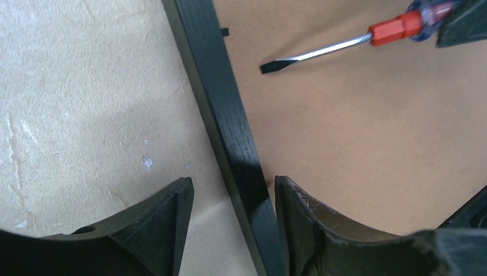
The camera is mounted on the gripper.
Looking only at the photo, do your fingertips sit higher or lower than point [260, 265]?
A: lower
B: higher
B: higher

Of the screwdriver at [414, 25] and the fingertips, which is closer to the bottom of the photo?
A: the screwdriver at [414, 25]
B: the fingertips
B: the fingertips

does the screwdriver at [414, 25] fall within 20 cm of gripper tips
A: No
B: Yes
B: Yes

